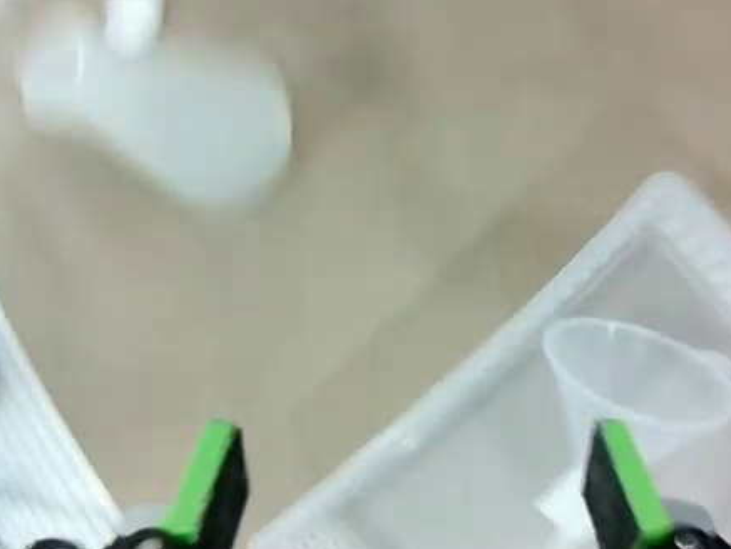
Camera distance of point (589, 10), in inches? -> about 12.8 in
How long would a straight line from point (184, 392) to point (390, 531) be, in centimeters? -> about 16.9 cm
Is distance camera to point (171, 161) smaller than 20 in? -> yep
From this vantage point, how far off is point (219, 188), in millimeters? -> about 368 mm
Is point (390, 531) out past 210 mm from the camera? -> yep
